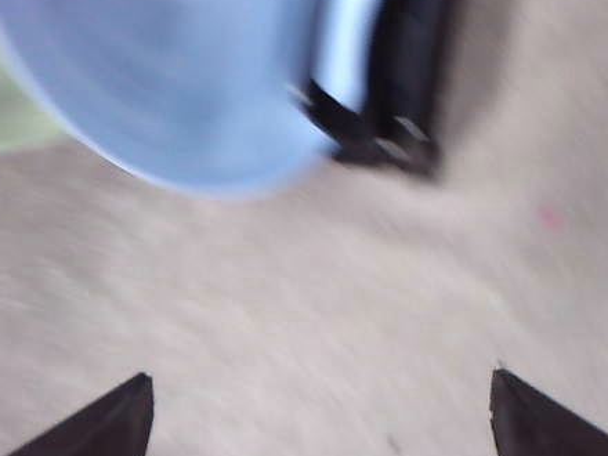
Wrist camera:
Would the surface at (x=419, y=125) be farther from the viewpoint than the surface at (x=29, y=236)? Answer in JSON.
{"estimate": false}
Would the surface at (x=409, y=453) be farther from the viewpoint than the surface at (x=116, y=184)? Answer in JSON.
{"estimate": false}
What's the range from the camera to the bare grey table near (x=420, y=314) in centimetres? Answer in JSON.
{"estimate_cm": 31.3}
Say the depth of the surface at (x=426, y=115). In centimetres, please. Answer in JSON.
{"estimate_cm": 30.1}
The surface at (x=325, y=394) is how far from the camera in centimetres? Answer in JSON.
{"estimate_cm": 32.1}
what depth is the surface at (x=482, y=47) at
In centimetres, please. Answer in JSON.
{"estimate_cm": 32.3}
Find the distance between the surface at (x=325, y=394) and the bare grey table near (x=420, y=314). In centimetres, please. Answer in JSON.
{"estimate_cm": 6.5}
